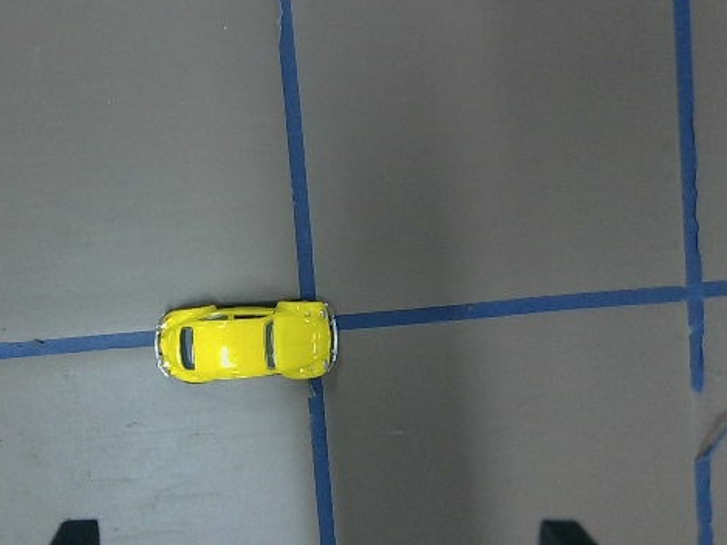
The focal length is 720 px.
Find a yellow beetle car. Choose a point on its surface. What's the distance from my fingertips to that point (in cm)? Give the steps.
Where the fingertips would meet: pixel (313, 536), depth ≈ 16.0 cm
Yellow beetle car: pixel (208, 342), depth ≈ 42.3 cm
Ahead = object depth − fingertip depth = 42.3 − 16.0 = 26.3 cm
Right of the fingertips ≈ -4.3 cm
Down from the fingertips ≈ -1.9 cm
Distance = √(ahead² + right² + down²) = √(26.3² + (-4.3)² + (-1.9)²) = 26.7 cm
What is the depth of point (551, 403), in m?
0.452
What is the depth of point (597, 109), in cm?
43.9
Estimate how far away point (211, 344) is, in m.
0.423
